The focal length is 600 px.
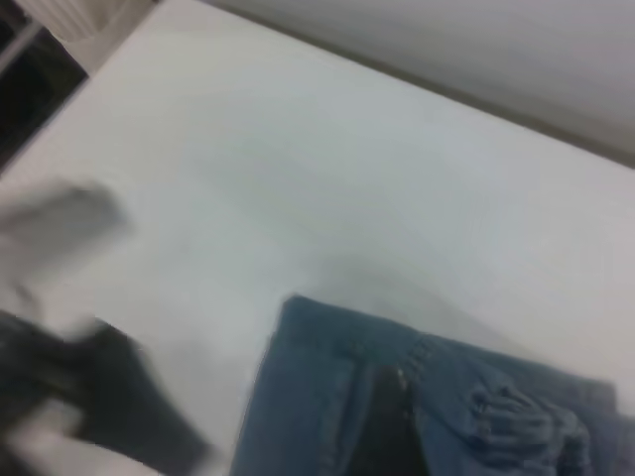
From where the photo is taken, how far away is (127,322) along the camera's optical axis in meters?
0.61

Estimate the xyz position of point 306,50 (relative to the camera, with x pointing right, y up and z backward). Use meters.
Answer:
(-0.007, 0.225, -0.704)

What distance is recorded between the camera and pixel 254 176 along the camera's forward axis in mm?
646

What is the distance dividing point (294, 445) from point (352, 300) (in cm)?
13.3

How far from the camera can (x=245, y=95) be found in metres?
0.71

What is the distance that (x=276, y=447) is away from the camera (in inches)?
18.86

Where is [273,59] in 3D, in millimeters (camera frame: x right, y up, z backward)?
(-46, 218, -715)

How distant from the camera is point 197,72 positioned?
0.76m

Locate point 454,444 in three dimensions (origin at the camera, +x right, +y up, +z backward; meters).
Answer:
(0.100, -0.141, -0.425)

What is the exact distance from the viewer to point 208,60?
75.8cm

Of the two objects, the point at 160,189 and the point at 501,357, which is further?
the point at 160,189

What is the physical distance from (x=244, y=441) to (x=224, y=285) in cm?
16.0

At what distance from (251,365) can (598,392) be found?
0.914ft

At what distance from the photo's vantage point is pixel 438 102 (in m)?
0.60

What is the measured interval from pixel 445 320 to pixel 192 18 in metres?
0.55

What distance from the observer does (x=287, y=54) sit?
0.71m

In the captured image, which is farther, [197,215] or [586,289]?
[197,215]

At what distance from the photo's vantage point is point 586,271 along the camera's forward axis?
0.47 m

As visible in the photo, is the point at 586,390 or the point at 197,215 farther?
the point at 197,215

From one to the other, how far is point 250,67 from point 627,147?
1.367 feet

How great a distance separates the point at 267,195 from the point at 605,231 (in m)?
0.32
